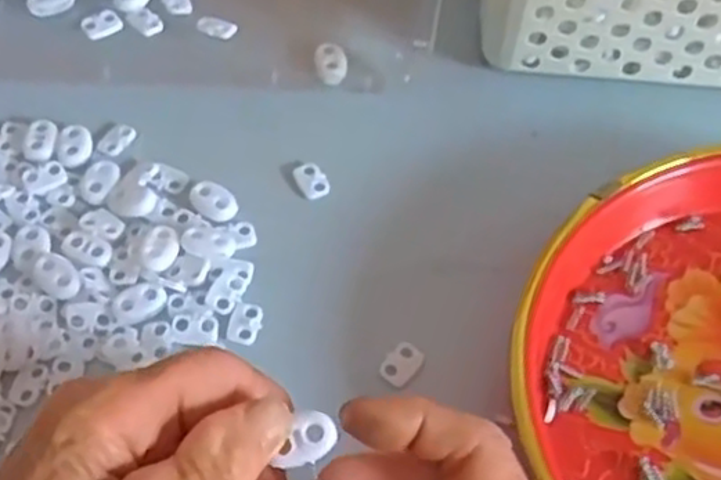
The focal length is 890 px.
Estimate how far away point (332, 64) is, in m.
0.416
